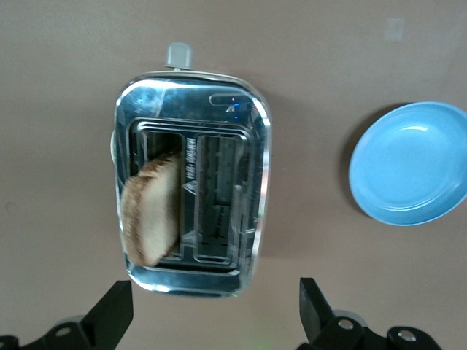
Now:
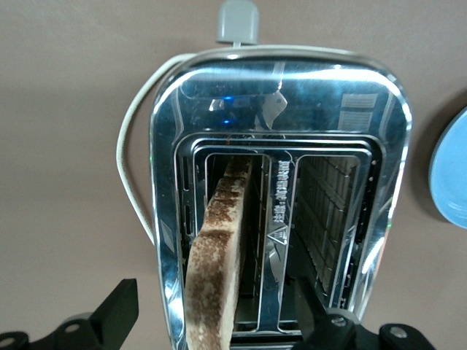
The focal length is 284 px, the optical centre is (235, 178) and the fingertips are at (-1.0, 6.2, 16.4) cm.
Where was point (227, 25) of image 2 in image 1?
[172, 57]
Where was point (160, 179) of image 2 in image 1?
[117, 145]
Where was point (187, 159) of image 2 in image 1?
[136, 135]
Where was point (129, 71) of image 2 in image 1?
[124, 83]
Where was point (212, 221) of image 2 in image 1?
[146, 171]
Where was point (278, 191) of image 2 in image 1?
[188, 157]
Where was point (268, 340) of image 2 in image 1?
[190, 268]
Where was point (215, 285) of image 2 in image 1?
[136, 201]
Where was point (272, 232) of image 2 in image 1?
[185, 184]
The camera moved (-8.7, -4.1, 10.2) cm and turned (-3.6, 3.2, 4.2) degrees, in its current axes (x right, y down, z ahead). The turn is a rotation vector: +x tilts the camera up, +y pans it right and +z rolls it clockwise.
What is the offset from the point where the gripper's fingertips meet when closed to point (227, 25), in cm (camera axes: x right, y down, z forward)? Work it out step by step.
Match in image 1: (172, 57)
Lens distortion: small
Without the rotation = (172, 57) rotated by (3.6, -3.2, -4.2) degrees = (143, 39)
Disparity in x = 143 - 227 = -84 px
Pixels from centre = 143 - 235 = -92 px
Depth = (focal length * move right - pixels from centre * move ahead) / disparity = (284 * (-8.7) - (-92) * 10.2) / (-84) = (-2470.8 - (-938.4)) / (-84) = -1532.4 / (-84) = 18.2 cm
Right of the camera = (x - centre x) * depth / focal length = (227 - 235) * 18.2 / 284 = -0.5 cm
Down from the camera = (y - centre y) * depth / focal length = (25 - 178) * 18.2 / 284 = -9.8 cm
Offset = (right, down, depth) - fingertips = (-0.5, -9.8, 18.2) - (-1.0, 6.2, 16.4) = (0.5, -16.0, 1.8) cm
Would closing now pinch that exact spot? no
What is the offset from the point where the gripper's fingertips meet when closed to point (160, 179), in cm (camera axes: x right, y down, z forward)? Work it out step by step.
Match in image 1: (117, 145)
Lens distortion: small
Without the rotation = (117, 145) rotated by (3.6, -3.2, -4.2) degrees = (94, 135)
Disparity in x = 94 - 160 = -66 px
Pixels from centre = 94 - 235 = -141 px
Depth = (focal length * move right - pixels from centre * move ahead) / disparity = (284 * (-8.7) - (-141) * 10.2) / (-66) = (-2470.8 - (-1438.2)) / (-66) = -1032.6 / (-66) = 15.6 cm
Right of the camera = (x - centre x) * depth / focal length = (160 - 235) * 15.6 / 284 = -4.1 cm
Down from the camera = (y - centre y) * depth / focal length = (179 - 178) * 15.6 / 284 = 0.1 cm
Offset = (right, down, depth) - fingertips = (-4.1, 0.1, 15.6) - (-1.0, 6.2, 16.4) = (-3.1, -6.1, -0.8) cm
Would closing now pinch that exact spot? no
